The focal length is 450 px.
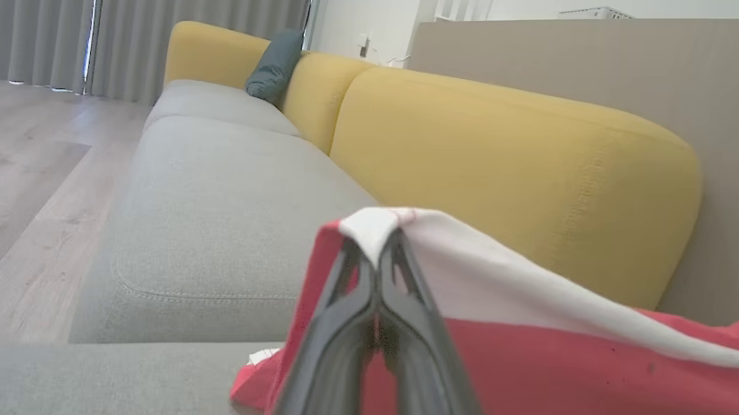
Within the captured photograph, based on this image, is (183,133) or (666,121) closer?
(666,121)

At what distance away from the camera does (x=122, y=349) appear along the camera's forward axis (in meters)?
0.381

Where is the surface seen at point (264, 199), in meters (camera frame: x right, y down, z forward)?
(-0.190, -0.015, 0.801)

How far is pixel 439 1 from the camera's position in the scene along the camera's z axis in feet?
5.854

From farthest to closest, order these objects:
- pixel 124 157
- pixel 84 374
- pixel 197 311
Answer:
pixel 124 157 → pixel 197 311 → pixel 84 374

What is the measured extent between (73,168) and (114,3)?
195.1 centimetres

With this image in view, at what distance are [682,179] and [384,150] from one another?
0.702m

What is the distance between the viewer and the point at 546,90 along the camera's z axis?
1118 mm

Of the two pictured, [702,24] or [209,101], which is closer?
[702,24]

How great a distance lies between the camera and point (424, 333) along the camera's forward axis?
0.072 m

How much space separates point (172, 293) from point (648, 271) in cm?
71.8

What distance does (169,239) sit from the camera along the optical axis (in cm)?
60.0

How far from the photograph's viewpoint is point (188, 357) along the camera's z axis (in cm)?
37.8

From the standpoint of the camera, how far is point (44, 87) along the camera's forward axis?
305.1cm

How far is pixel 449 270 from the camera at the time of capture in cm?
11.2

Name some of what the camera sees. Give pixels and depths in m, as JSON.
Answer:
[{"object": "yellow backrest", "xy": [519, 162], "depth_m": 0.741}]

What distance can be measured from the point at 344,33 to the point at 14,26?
224.3 cm

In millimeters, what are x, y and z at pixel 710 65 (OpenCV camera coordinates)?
(605, -252, 760)
